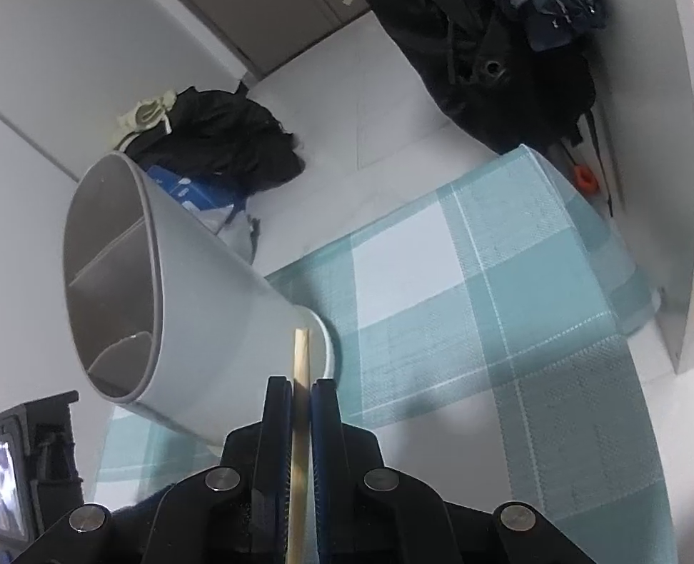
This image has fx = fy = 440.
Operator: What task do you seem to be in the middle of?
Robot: Probably putting a chopstick-like stick into a container
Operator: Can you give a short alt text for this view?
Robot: Gripper holding a wooden stick near a white divided container
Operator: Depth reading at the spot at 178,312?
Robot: 7.4 in from the camera.
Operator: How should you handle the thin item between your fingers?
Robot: Grip it firmly but gently so it doesn't slip or snap
